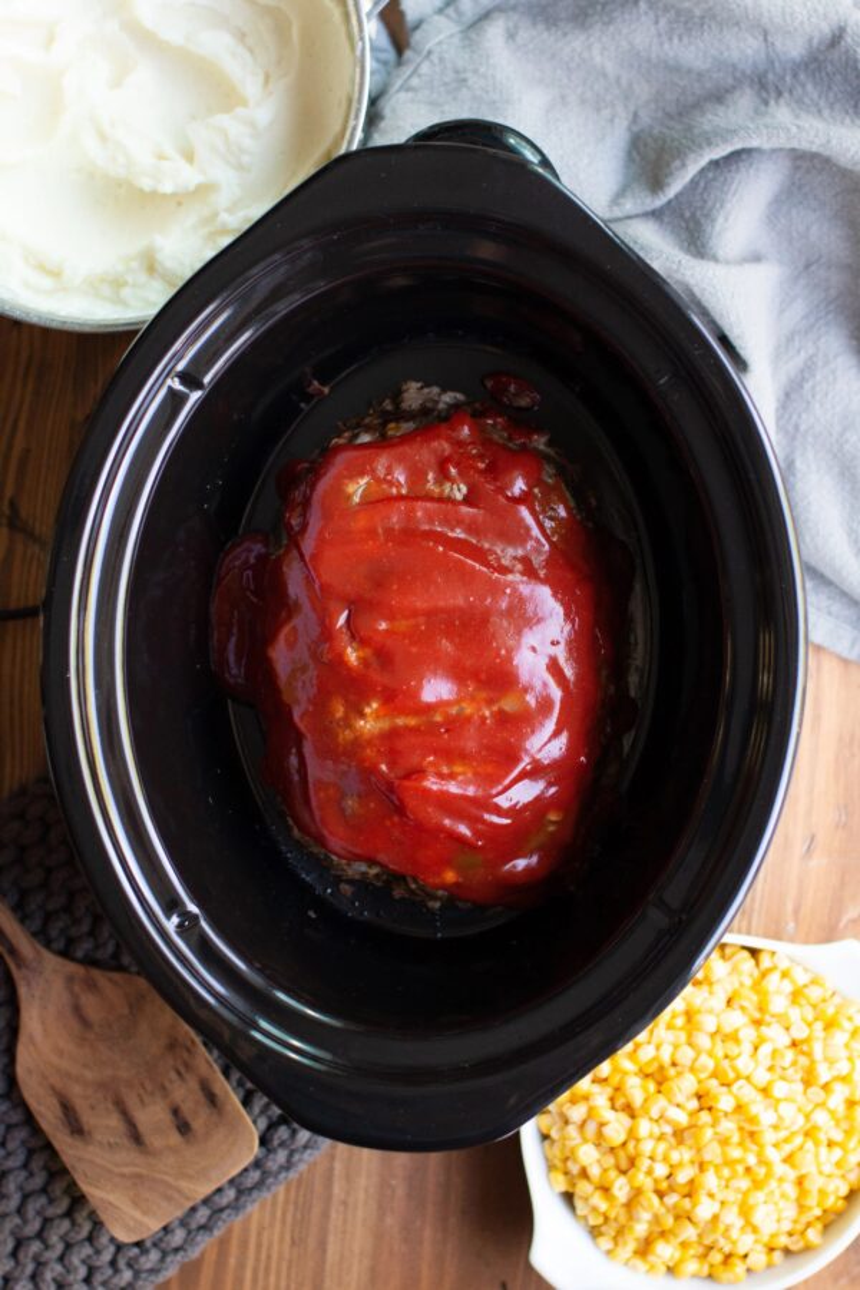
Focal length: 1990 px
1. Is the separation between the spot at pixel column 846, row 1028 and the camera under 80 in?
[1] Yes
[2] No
[1]
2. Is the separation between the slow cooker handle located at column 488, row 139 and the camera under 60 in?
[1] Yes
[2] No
[1]
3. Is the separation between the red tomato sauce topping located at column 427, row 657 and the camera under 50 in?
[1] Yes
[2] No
[1]
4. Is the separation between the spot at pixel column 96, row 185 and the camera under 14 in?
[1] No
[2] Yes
[1]
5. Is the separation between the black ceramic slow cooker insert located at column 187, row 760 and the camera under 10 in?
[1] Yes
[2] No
[2]
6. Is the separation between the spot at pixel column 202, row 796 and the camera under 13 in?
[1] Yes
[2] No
[2]
